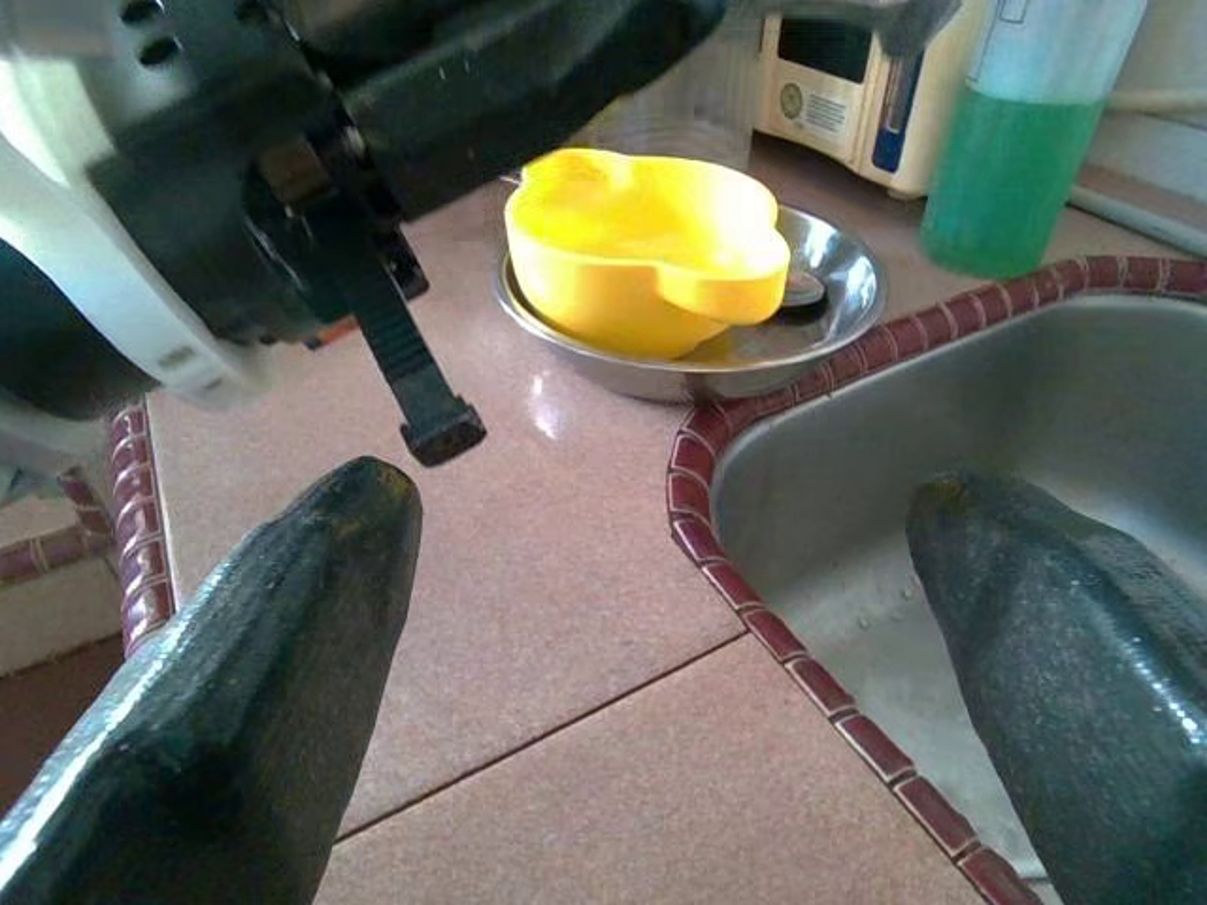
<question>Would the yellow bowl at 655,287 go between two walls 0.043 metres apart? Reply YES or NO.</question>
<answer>NO</answer>
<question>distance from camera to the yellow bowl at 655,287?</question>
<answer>10.7 inches</answer>
